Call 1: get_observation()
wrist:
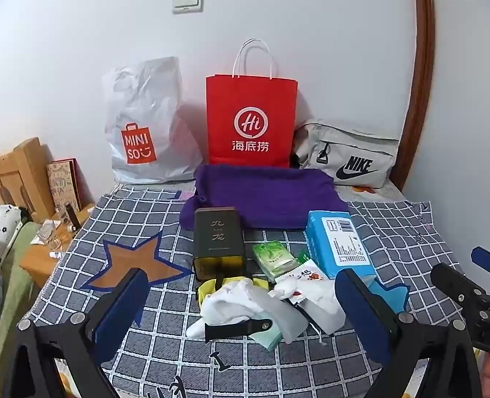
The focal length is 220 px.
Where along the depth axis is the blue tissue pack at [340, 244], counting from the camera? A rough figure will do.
14 inches
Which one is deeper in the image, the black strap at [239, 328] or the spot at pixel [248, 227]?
the spot at pixel [248, 227]
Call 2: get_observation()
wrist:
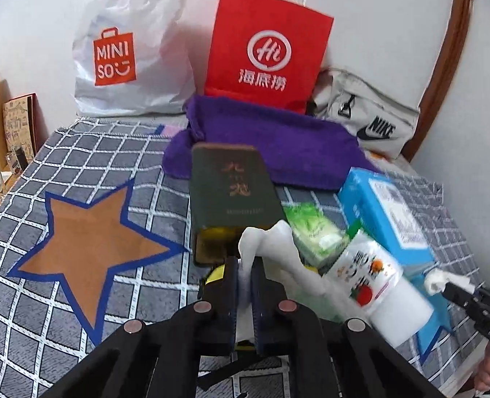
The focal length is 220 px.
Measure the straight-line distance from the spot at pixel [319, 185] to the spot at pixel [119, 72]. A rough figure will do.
15 inches
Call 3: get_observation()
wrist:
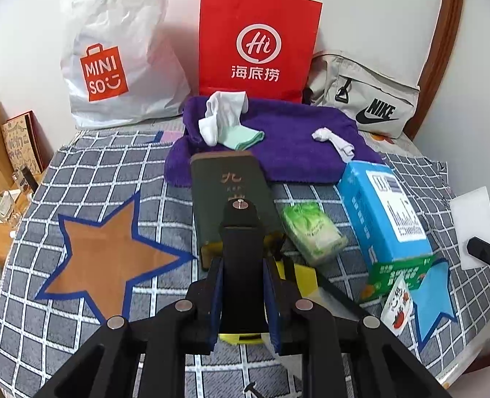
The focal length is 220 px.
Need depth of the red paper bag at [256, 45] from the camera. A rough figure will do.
14 inches
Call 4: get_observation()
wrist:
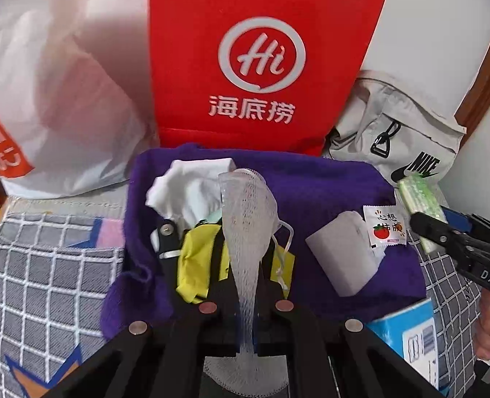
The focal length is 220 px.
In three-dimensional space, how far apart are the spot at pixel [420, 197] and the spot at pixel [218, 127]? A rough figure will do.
9 inches
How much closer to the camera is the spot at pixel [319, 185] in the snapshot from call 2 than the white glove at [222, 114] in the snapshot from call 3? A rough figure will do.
2 inches
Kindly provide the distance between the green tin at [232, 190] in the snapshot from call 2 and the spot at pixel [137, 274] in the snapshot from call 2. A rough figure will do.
5 inches
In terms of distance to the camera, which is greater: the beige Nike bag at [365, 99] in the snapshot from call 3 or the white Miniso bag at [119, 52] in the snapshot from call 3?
the beige Nike bag
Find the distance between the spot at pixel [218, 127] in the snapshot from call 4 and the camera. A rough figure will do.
10 inches
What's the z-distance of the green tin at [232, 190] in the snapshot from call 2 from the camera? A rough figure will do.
8 inches
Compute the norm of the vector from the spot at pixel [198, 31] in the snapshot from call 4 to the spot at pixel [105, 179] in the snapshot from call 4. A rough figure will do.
7 inches
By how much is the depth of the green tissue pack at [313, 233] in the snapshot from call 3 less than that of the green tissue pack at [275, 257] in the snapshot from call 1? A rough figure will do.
5 inches
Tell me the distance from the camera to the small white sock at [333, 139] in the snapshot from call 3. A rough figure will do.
16 inches
